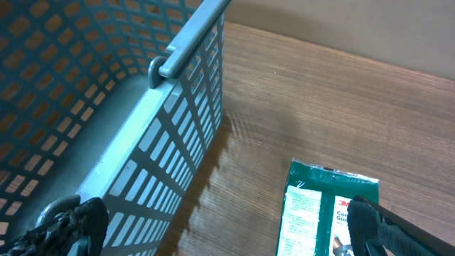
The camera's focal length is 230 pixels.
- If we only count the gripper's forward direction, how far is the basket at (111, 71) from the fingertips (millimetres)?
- 371 millimeters
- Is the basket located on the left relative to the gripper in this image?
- yes
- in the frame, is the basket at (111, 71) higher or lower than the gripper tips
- higher
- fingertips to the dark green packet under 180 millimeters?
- no
